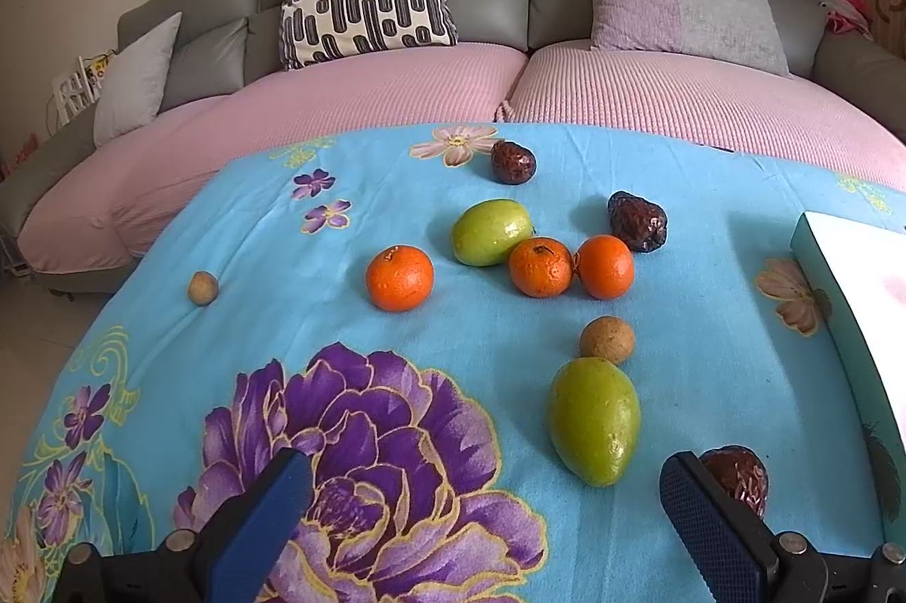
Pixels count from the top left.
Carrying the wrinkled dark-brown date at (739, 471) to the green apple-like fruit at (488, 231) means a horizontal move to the left in the frame.
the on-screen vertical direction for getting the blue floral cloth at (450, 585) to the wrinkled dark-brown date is up
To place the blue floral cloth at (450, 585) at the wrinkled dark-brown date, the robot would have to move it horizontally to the right in the image.
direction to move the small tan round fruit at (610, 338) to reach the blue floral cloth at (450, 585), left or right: left
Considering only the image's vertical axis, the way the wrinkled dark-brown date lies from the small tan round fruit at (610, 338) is down.
